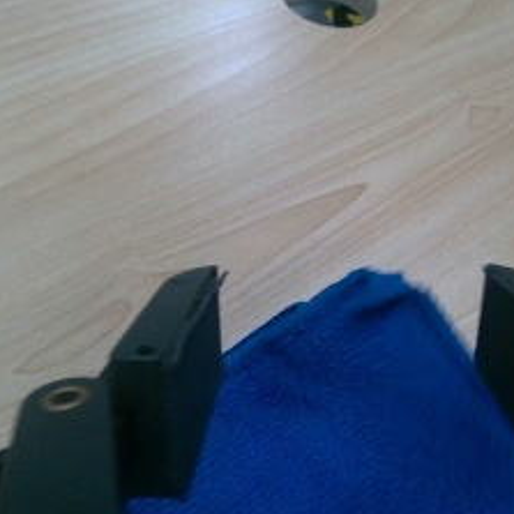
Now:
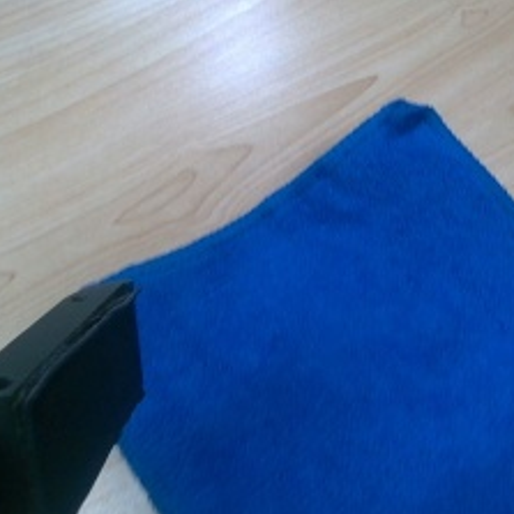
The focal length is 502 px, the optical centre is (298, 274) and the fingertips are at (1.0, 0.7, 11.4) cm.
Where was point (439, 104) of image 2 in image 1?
[432, 236]
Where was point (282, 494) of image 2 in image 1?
out of view
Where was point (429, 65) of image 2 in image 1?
[428, 175]
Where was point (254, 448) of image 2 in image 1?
out of view
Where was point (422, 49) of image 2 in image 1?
[422, 153]
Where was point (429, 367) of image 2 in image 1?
out of view
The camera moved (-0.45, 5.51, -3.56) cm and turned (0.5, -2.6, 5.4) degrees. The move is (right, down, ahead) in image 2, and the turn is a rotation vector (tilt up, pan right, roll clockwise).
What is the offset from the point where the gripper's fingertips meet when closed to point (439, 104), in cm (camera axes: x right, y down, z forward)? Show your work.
In image 1: (432, 236)
Lens distortion: small
Corrected for the turn = (432, 236) rotated by (-0.5, 2.6, -5.4) degrees = (453, 226)
Shift in y = 226 - 104 = 122 px
Pixels from centre = 226 - 274 = -48 px
Depth = (focal length × move down - pixels from centre × move ahead) / shift = (502 × 5.51 - (-48) × (-3.56)) / 122 = (2766.02 - 170.88) / 122 = 2595.14 / 122 = 21.3 cm
Right of the camera = (x - centre x) × depth / focal length = (439 - 298) × 21.3 / 502 = 6.0 cm
Down from the camera = (y - centre y) × depth / focal length = (104 - 274) × 21.3 / 502 = -7.2 cm
From the fingertips = (right, down, depth) - fingertips = (6.0, -7.2, 21.3) - (1.0, 0.7, 11.4) = (5.0, -7.9, 9.9) cm
Between the fingers? no
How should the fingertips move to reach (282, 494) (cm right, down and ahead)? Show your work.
In image 1: out of view, so can't triangulate
Estimated depth ≈ 13.9 cm
Right of the camera = (x - centre x) × depth / focal length = (282 - 298) × 13.9 / 502 = -0.4 cm
Down from the camera = (y - centre y) × depth / focal length = (494 - 274) × 13.9 / 502 = 6.1 cm
From the fingertips = (right, down, depth) - fingertips = (-0.4, 6.1, 13.9) - (1.0, 0.7, 11.4) = (-1.4, 5.4, 2.5) cm
Between the fingers? no
